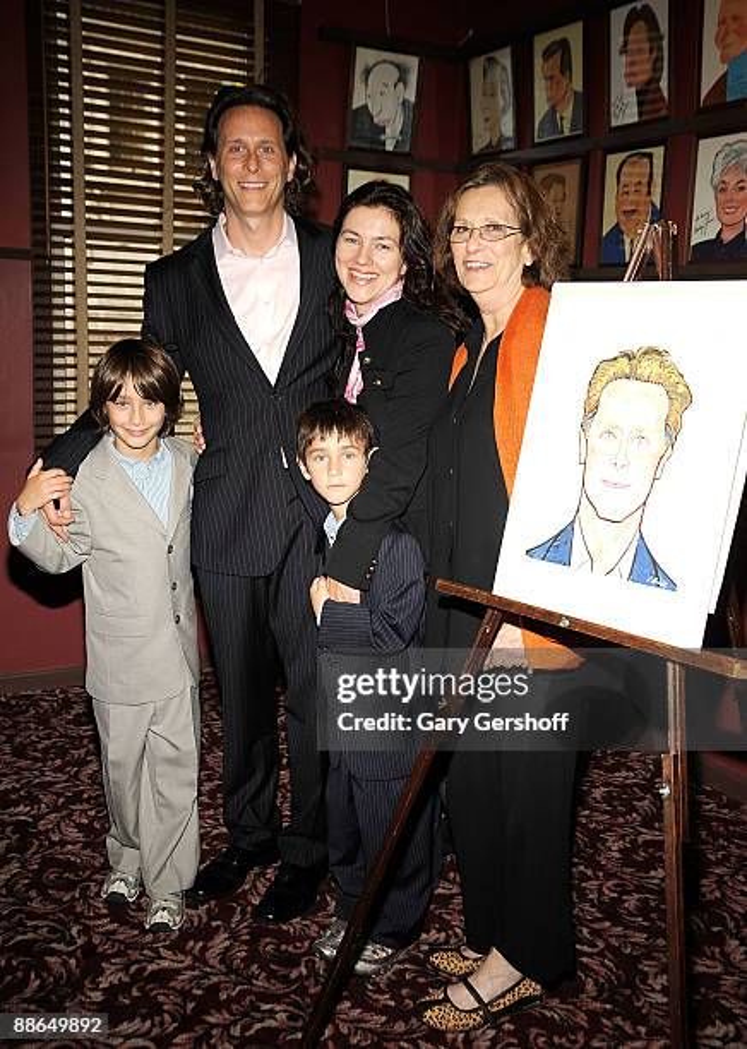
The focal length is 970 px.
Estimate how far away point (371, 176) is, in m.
4.098
